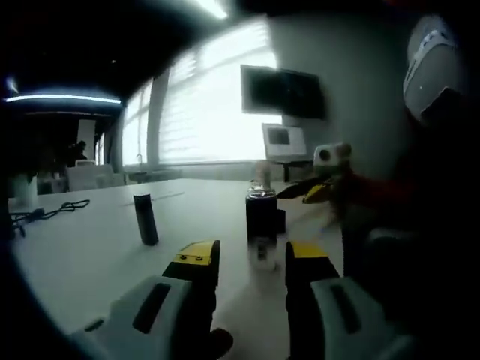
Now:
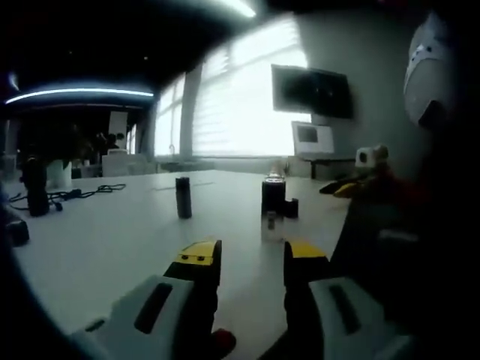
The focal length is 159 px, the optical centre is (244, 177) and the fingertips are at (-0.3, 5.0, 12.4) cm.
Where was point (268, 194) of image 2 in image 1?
[254, 212]
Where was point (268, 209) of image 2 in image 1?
[257, 235]
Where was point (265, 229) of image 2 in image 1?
[255, 259]
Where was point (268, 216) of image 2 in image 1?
[258, 242]
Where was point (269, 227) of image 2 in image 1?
[260, 257]
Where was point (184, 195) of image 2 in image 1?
[146, 218]
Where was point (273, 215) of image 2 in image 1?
[264, 242]
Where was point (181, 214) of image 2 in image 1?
[144, 240]
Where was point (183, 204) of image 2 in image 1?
[146, 229]
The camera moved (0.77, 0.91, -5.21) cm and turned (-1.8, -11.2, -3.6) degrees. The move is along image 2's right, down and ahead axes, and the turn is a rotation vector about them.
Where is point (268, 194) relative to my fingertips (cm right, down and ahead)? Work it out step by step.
Same point in image 1: (254, 212)
Lens distortion: small
Corrected for the turn = (254, 212) rotated by (1.8, 11.2, 3.6) degrees = (284, 209)
Shift in x = 284 - 268 = 16 px
Pixels from centre = 284 - 244 = 40 px
Depth = (focal length × move right - pixels from centre × move ahead) / shift = (159 × 0.77 - 40 × (-5.21)) / 16 = (122.43 - (-208.4)) / 16 = 330.83 / 16 = 20.7 cm
Right of the camera = (x - centre x) × depth / focal length = (268 - 244) × 20.7 / 159 = 3.1 cm
Down from the camera = (y - centre y) × depth / focal length = (194 - 177) × 20.7 / 159 = 2.2 cm
Offset = (right, down, depth) - fingertips = (3.1, 2.2, 20.7) - (-0.3, 5.0, 12.4) = (3.4, -2.8, 8.3) cm
Between the fingers? no
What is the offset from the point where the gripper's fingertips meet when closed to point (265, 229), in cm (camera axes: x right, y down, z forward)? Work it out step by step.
Same point in image 1: (255, 259)
Lens distortion: too large to triangulate
Estimated depth ≈ 21.7 cm
Right of the camera ≈ 3.0 cm
Down from the camera ≈ 7.5 cm
Offset = (right, down, depth) - fingertips = (3.0, 7.5, 21.7) - (-0.3, 5.0, 12.4) = (3.3, 2.5, 9.3) cm
Between the fingers? no
